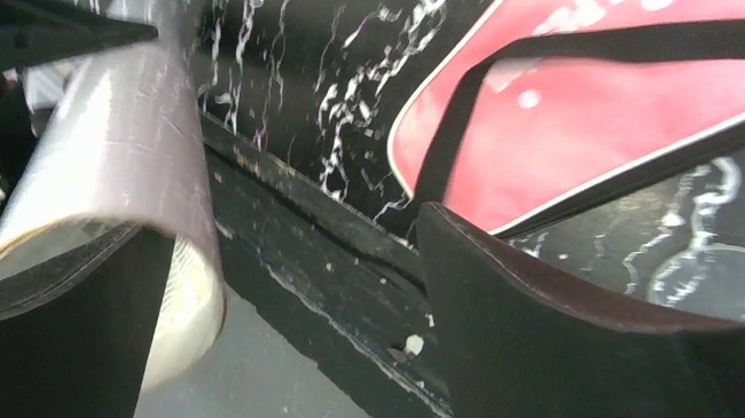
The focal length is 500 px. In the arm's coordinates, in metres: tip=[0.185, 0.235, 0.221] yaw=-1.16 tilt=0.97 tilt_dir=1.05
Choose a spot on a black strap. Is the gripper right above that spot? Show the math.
Black strap: pixel (744, 39)
Where the gripper would land: (509, 149)
Gap right in the image ≈ 0.099 m
Gap up in the image ≈ 0.059 m
Image right, in the arm's axes = (cos(yaw), sin(yaw)) = (cos(-1.16), sin(-1.16)) = (0.399, -0.917)
Image up, in the arm's axes = (-sin(yaw), cos(yaw)) = (0.917, 0.399)
Move = gap right × image right + gap up × image up = 0.099 × (0.399, -0.917) + 0.059 × (0.917, 0.399) = (0.094, -0.067) m
Target = tip + move = (0.185, 0.235) + (0.094, -0.067) = (0.279, 0.168) m
Length of the move = √(0.094² + (-0.067)²) = 0.115 m
Lined up (within 0.02 m)? 0.115 ≥ 0.02, so no
